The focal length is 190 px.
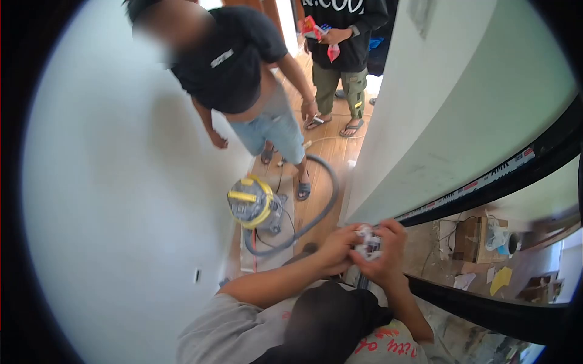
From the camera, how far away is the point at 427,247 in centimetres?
132.6

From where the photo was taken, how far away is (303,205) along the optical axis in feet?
4.647

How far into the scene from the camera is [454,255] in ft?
4.041

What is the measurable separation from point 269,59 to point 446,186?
64.2 cm

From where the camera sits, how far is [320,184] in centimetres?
147.0

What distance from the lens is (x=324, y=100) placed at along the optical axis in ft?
4.311

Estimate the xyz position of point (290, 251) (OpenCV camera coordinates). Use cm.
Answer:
(-12.6, 49.7, 132.9)

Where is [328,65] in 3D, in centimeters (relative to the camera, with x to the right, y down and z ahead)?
(12.0, -69.5, 92.2)

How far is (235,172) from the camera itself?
1.441 meters

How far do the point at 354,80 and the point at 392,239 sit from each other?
0.978 metres

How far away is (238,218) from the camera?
1018 millimetres

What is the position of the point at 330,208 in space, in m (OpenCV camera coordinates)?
(0.174, 0.185, 1.435)

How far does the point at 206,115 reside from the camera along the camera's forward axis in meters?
0.747

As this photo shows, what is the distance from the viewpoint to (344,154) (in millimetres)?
1536
